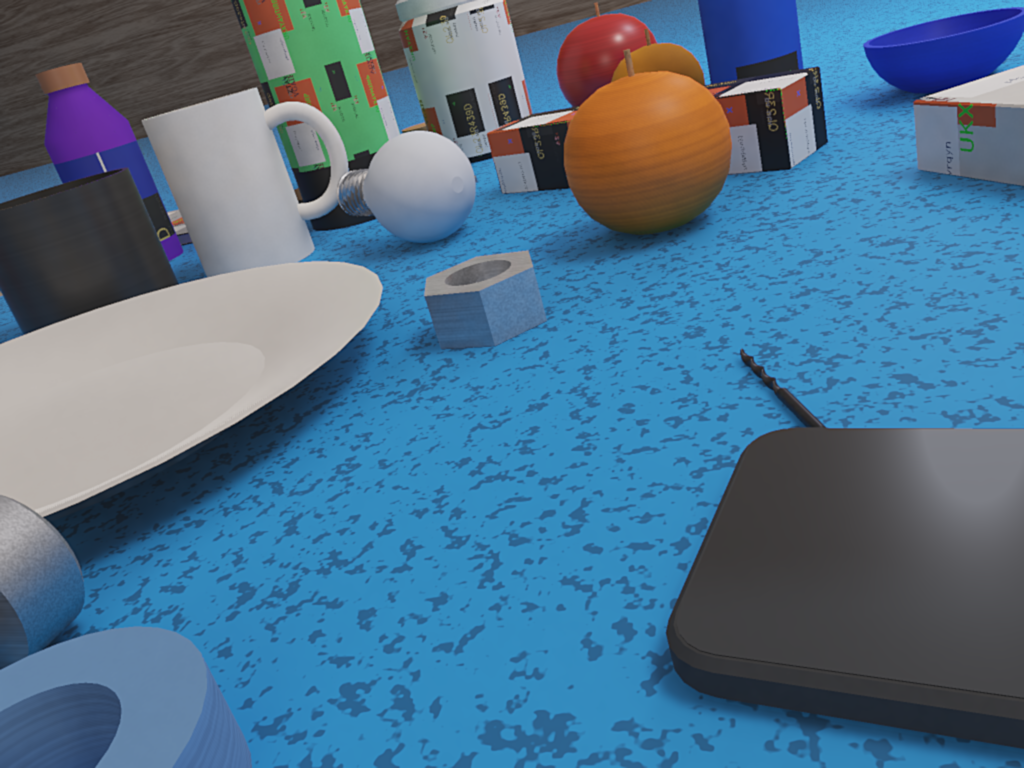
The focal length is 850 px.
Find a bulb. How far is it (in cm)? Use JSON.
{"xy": [413, 187], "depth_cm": 41.7}
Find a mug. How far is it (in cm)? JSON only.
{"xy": [241, 179], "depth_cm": 46.8}
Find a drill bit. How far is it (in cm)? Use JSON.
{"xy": [783, 394], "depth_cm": 20.2}
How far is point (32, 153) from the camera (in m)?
3.780
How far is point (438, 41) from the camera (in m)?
0.621
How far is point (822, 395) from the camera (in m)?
0.202
